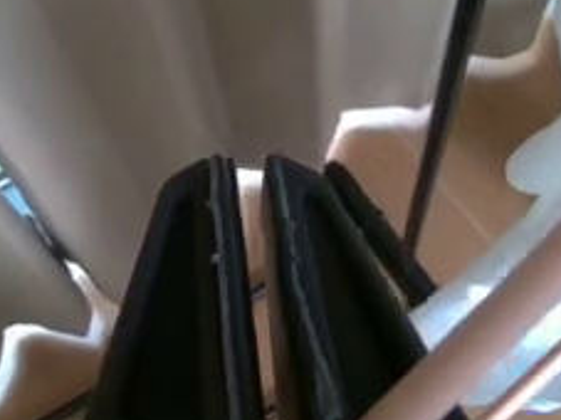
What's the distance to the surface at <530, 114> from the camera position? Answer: It's roughly 128 cm from the lens.
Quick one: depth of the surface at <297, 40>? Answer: Looks like 94 cm.
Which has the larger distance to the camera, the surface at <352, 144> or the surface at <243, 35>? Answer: That would be the surface at <352, 144>.
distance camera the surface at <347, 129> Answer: Estimated at 132 cm.
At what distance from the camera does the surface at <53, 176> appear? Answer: It's 86 cm away.
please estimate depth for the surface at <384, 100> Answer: About 127 cm.
